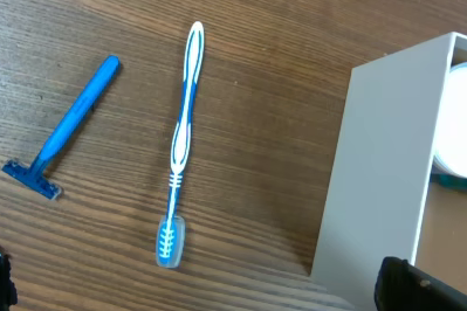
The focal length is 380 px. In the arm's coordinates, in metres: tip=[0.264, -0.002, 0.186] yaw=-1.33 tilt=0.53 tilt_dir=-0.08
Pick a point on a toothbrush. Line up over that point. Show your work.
Toothbrush: at (170, 234)
Going straight down, the gripper lands at: (145, 197)
Offset right in the image ≈ 0.017 m
Offset up in the image ≈ -0.024 m
Image right, in the arm's axes = (cos(yaw), sin(yaw)) = (cos(-1.33), sin(-1.33)) = (0.238, -0.971)
Image up, in the arm's axes = (-sin(yaw), cos(yaw)) = (0.971, 0.238)
Move = offset right * image right + offset up * image up = 0.017 * (0.238, -0.971) + (-0.024) * (0.971, 0.238) = (-0.019, -0.022) m
Goal = tip + move = (0.264, -0.002) + (-0.019, -0.022) = (0.245, -0.024) m
Distance to move = sqrt((-0.019)^2 + (-0.022)^2) = 0.029 m
Lined up before moving (within 0.02 m)? 0.029 >= 0.02, so no
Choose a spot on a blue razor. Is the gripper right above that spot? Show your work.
Blue razor: at (29, 175)
Going straight down, the gripper lands at: (145, 197)
Offset right in the image ≈ -0.081 m
Offset up in the image ≈ 0.017 m
Image right, in the arm's axes = (cos(yaw), sin(yaw)) = (cos(-1.33), sin(-1.33)) = (0.238, -0.971)
Image up, in the arm's axes = (-sin(yaw), cos(yaw)) = (0.971, 0.238)
Move = offset right * image right + offset up * image up = -0.081 * (0.238, -0.971) + 0.017 * (0.971, 0.238) = (-0.003, 0.083) m
Goal = tip + move = (0.264, -0.002) + (-0.003, 0.083) = (0.261, 0.081) m
Distance to move = sqrt((-0.003)^2 + 0.083^2) = 0.083 m
Lined up (within 0.02 m)? 0.083 >= 0.02, so no
